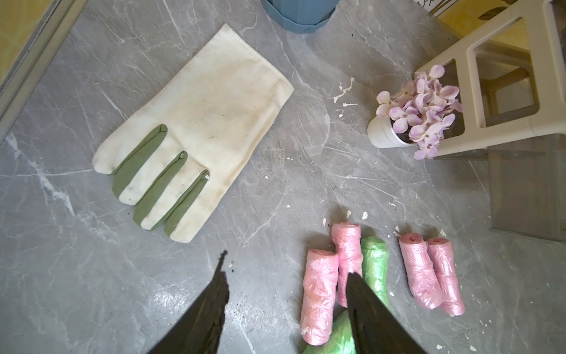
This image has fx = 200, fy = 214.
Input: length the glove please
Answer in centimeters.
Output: 24.6
